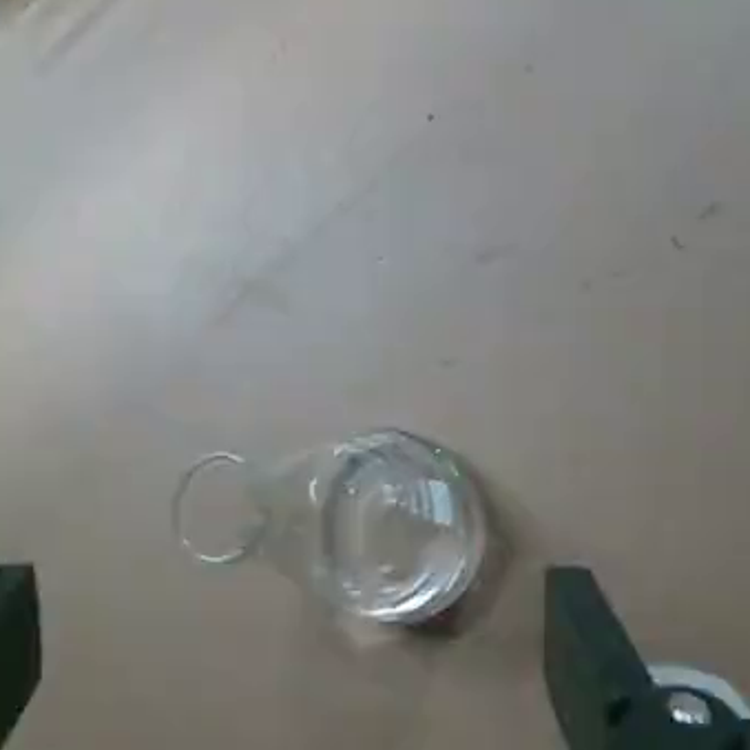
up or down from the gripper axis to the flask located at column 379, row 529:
down
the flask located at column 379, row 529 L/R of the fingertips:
right
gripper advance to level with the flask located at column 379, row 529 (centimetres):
23.5
